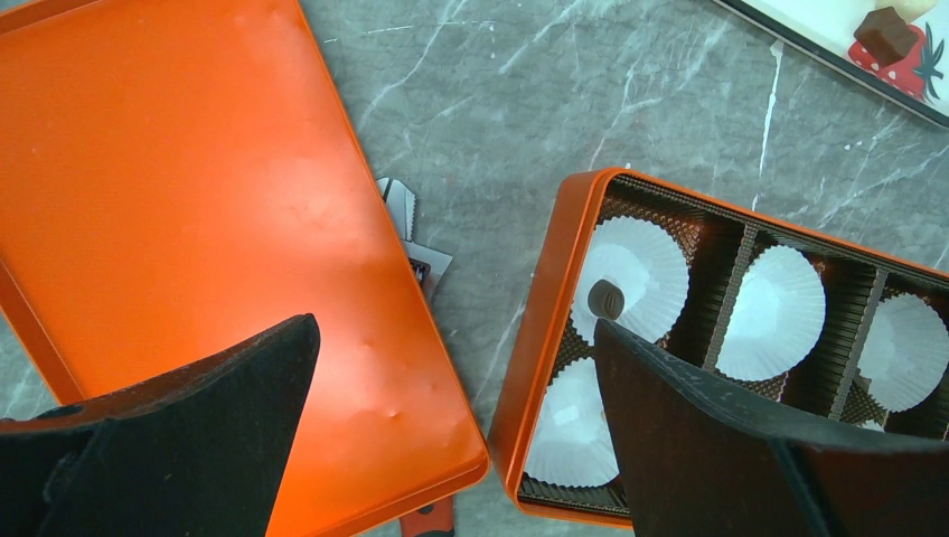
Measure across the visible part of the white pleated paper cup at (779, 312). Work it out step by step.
Real size ≈ 9.0 cm
Opposite edges: (758, 380), (798, 252)
Size in pixels = √((798 − 758)² + (380 − 252)²) = 134 px
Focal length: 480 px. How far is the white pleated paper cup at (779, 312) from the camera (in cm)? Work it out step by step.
Distance = focal length × real size ÷ size in pixels = 480 × 9.0 ÷ 134 = 32.2 cm
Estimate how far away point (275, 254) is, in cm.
27.6
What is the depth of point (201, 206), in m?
0.267
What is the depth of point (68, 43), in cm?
24.6
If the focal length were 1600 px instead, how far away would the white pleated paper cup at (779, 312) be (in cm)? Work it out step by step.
Distance = focal length × real size ÷ size in pixels = 1600 × 9.0 ÷ 134 = 107.5 cm
